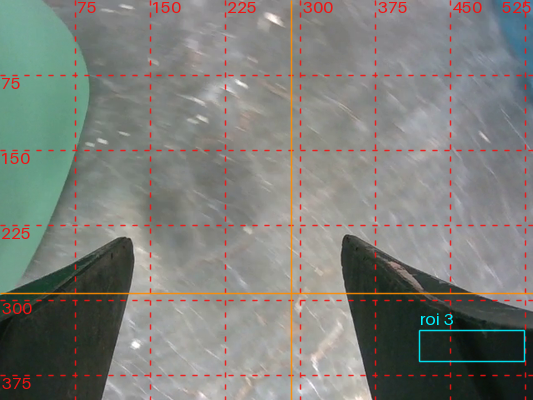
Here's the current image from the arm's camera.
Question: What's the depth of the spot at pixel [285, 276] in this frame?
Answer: roughly 24.0 centimetres

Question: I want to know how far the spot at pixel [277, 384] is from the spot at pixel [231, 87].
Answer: roughly 20.2 centimetres

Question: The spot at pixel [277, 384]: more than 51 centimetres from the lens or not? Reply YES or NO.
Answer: NO

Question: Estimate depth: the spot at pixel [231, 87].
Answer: roughly 21.6 centimetres

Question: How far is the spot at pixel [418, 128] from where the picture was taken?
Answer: roughly 24.0 centimetres

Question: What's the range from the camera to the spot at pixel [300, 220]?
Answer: roughly 23.6 centimetres

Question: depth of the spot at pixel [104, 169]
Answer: roughly 21.0 centimetres

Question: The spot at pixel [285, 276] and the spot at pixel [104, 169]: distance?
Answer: roughly 13.3 centimetres

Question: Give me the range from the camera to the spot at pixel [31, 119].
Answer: roughly 19.8 centimetres

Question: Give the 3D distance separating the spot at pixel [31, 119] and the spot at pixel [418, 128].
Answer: roughly 23.8 centimetres

